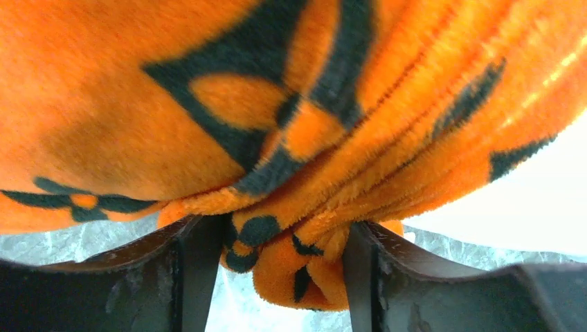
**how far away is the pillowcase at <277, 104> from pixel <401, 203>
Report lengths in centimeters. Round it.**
5 centimeters

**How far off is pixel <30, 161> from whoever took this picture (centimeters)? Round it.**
9 centimeters

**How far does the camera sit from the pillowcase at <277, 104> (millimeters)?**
78 millimeters

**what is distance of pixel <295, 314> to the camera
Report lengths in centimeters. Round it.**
28 centimeters

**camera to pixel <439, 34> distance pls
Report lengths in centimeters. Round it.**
6 centimeters

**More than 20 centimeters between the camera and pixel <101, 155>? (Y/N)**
N

